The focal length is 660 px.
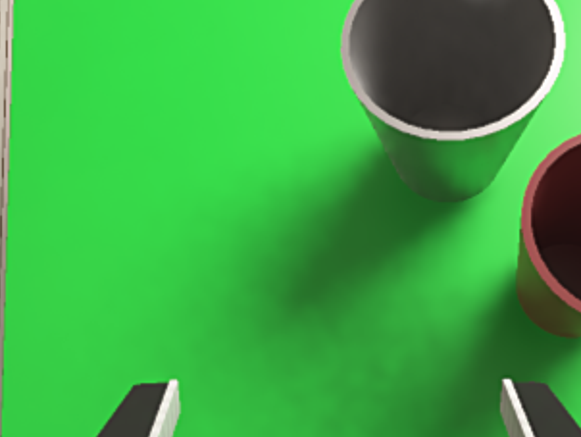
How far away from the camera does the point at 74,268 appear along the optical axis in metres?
0.369

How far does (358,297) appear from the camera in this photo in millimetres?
331

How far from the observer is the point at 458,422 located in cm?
30.6

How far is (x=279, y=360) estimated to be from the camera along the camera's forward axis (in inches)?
13.04

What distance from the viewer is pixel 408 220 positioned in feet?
1.104

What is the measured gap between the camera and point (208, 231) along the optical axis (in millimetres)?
358

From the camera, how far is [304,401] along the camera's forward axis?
1.061 ft
